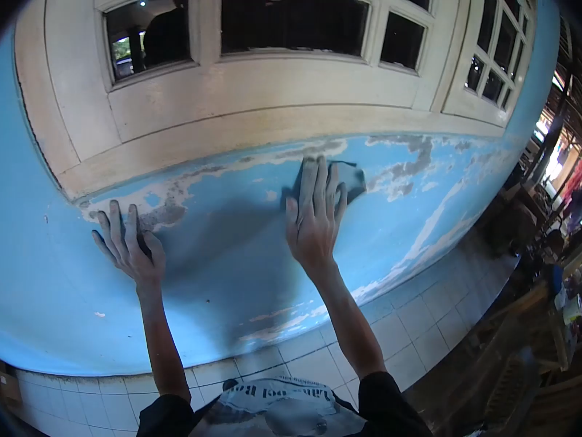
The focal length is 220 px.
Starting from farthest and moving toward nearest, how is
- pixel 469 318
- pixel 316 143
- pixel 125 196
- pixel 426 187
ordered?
pixel 469 318 > pixel 426 187 > pixel 316 143 > pixel 125 196

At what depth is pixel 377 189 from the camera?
1.409ft

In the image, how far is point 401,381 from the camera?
1.040 m

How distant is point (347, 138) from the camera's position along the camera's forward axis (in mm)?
299

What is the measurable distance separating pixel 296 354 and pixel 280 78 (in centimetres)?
148.5

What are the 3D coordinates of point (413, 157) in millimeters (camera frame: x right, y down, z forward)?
(248, -125, 392)

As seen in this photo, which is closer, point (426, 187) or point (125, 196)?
point (125, 196)

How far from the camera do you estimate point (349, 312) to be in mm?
339

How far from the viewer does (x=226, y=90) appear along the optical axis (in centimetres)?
18.9

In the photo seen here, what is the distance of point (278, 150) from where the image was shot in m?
0.271

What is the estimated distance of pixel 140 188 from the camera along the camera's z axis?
0.728 feet

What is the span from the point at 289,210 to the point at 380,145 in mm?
183

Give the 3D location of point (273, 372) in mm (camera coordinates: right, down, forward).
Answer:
(-107, 944, 1140)

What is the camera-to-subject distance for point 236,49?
172 millimetres

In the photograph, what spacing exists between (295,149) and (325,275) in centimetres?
19.6

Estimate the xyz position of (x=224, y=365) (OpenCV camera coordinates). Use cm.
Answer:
(-43.7, 95.3, 118.6)

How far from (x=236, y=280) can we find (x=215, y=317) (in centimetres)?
23.1

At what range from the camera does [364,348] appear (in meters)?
0.328

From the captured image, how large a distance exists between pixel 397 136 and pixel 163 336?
53.5 cm

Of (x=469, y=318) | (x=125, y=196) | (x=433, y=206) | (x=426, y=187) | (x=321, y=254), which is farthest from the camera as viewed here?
(x=469, y=318)

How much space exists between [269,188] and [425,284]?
1903mm
